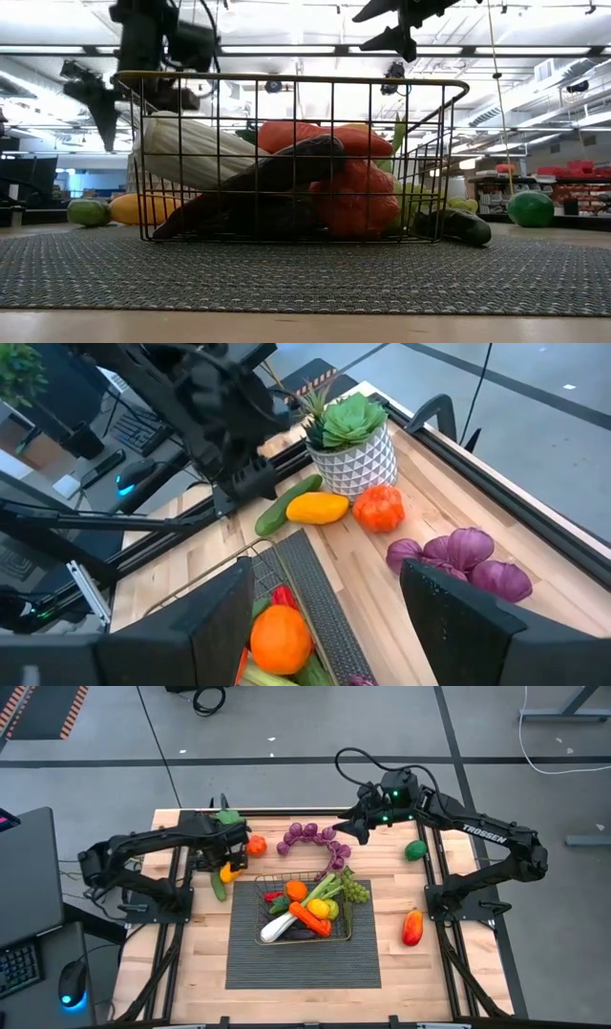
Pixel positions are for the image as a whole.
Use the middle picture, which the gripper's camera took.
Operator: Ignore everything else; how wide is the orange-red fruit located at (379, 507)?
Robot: 2.9 in.
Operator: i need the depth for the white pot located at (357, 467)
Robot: 18.6 in.
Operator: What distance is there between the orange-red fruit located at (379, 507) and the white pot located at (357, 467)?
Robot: 2.8 in.
